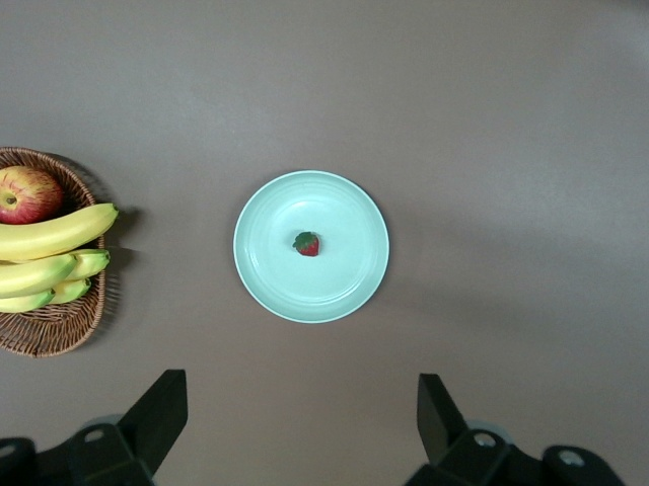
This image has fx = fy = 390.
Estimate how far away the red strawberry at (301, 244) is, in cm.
49.9
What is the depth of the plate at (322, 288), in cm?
50.5
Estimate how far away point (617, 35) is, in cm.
46.6
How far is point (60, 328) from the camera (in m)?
0.548
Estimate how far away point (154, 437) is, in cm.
12.2
